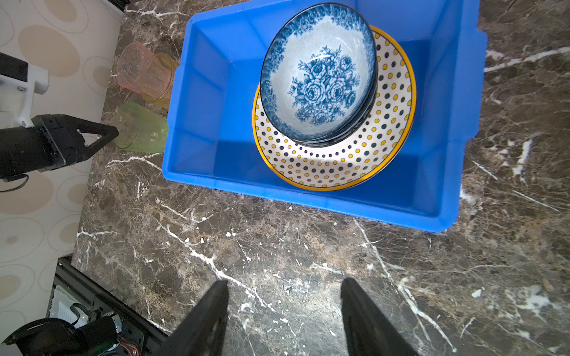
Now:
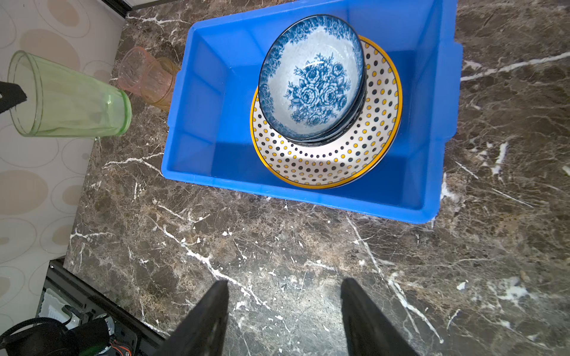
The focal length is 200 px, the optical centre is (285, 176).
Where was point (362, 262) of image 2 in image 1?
[370, 267]
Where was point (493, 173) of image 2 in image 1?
[515, 173]
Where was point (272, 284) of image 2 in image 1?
[277, 286]
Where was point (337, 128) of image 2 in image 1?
[346, 128]
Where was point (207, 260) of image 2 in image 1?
[211, 261]
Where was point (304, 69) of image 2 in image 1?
[309, 64]
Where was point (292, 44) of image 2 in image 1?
[296, 36]
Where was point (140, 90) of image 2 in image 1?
[140, 87]
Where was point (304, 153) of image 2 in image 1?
[309, 152]
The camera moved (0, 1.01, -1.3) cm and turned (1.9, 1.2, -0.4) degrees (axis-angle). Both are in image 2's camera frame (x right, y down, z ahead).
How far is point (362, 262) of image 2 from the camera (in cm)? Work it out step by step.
In image 1: (370, 267)
Lens distortion: small, but non-square pixels can throw off triangulation
Estimated depth ≈ 28.3 cm
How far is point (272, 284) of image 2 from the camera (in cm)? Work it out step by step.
In image 1: (277, 286)
Lens distortion: small, but non-square pixels can throw off triangulation
Estimated depth ≈ 32.5 cm
